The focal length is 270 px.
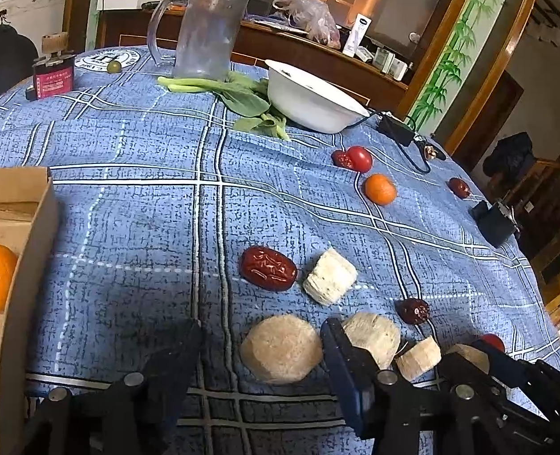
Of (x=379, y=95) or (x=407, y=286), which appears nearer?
(x=407, y=286)

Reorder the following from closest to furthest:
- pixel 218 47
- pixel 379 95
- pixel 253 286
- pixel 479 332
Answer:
pixel 253 286, pixel 479 332, pixel 218 47, pixel 379 95

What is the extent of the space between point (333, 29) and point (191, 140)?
2.631 ft

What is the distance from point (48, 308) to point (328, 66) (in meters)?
0.917

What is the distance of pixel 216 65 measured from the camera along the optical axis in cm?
32.1

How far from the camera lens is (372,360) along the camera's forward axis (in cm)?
8.5

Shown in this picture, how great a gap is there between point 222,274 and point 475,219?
0.430m

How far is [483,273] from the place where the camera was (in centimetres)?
26.9

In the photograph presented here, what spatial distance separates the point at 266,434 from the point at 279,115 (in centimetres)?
32.3

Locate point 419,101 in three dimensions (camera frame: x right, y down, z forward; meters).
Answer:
(0.568, -0.520, 0.928)

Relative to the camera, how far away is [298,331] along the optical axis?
113 millimetres

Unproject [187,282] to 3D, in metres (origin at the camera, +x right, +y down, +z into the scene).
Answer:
(-0.048, 0.028, 0.135)

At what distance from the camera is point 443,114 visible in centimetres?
93.4

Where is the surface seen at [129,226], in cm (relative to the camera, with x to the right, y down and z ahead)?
(-8.8, -0.2, 14.5)

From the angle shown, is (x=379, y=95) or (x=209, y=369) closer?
(x=209, y=369)

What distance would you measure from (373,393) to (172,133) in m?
0.241

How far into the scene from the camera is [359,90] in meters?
0.815

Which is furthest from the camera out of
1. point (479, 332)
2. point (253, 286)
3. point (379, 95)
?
point (379, 95)

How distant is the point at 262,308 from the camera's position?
14.0cm

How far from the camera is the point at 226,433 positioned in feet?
0.292

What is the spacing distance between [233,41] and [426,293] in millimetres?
371

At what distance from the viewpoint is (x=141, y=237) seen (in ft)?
0.467

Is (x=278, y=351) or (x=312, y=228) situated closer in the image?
(x=278, y=351)
